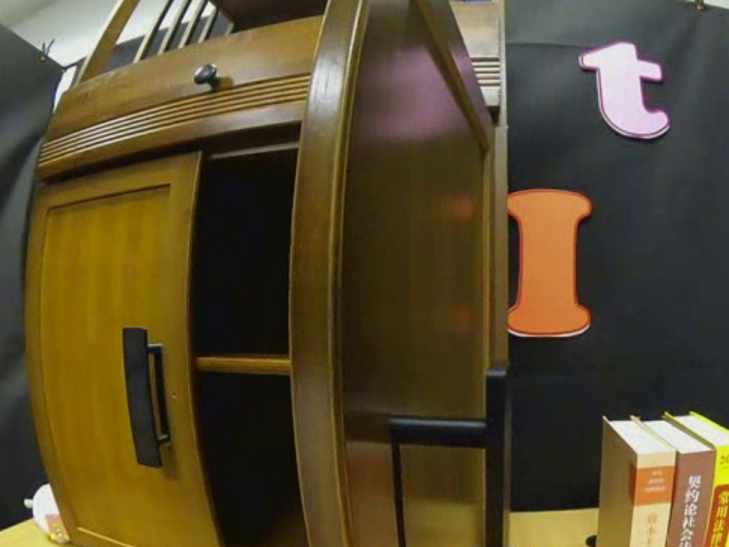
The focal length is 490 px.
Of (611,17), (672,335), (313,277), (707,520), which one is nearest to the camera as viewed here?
(313,277)

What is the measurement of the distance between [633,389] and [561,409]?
0.416 feet

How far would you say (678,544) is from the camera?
0.274 metres

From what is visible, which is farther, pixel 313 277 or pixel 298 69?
pixel 298 69

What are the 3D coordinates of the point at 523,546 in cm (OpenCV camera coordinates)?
(19.8, 42.2, 53.2)

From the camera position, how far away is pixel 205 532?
1.128ft

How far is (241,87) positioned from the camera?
14.96 inches

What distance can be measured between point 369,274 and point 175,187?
27.5 centimetres

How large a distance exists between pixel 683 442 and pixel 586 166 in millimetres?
580

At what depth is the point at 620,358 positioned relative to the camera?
2.217ft

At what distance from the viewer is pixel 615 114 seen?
2.441 feet

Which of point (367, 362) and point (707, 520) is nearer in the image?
point (367, 362)

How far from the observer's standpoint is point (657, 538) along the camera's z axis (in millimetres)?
286

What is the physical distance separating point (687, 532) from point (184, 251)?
487mm

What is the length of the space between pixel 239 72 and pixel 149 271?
0.665 ft

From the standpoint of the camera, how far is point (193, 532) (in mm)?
347

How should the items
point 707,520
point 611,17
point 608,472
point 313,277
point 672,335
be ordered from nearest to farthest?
point 313,277
point 707,520
point 608,472
point 672,335
point 611,17

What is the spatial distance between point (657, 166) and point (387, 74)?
732 millimetres

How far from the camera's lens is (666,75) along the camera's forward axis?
2.448 ft

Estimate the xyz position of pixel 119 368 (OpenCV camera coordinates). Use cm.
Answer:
(-22.1, 8.4, 37.9)

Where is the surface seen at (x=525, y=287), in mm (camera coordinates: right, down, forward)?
(252, 23, 728)

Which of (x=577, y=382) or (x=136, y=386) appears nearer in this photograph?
(x=136, y=386)

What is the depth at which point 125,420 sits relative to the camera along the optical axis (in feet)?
1.227
